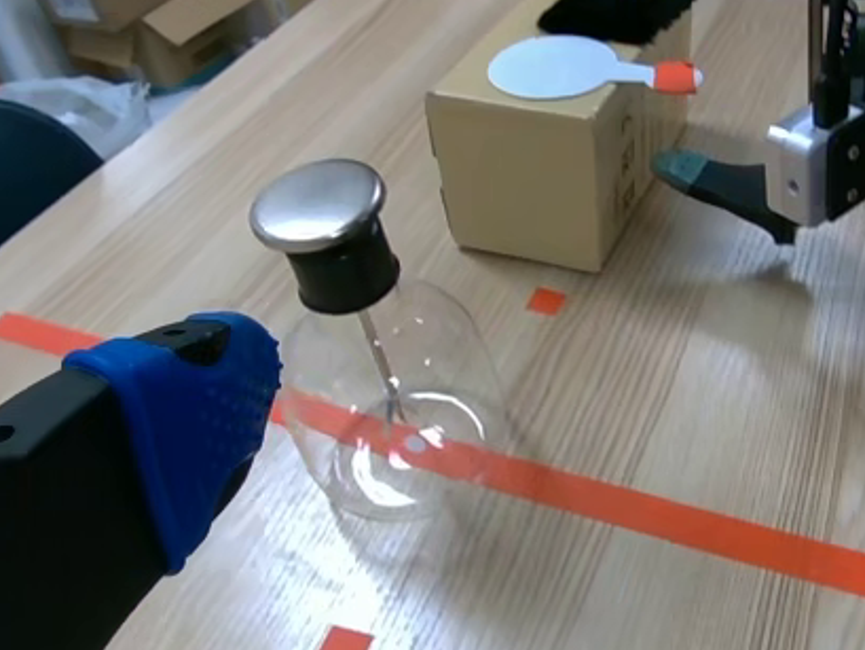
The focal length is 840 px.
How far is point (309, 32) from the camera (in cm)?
77.5
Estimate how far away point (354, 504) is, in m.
0.363
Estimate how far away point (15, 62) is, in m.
2.153
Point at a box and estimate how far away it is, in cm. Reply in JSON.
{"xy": [546, 181], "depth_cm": 45.2}
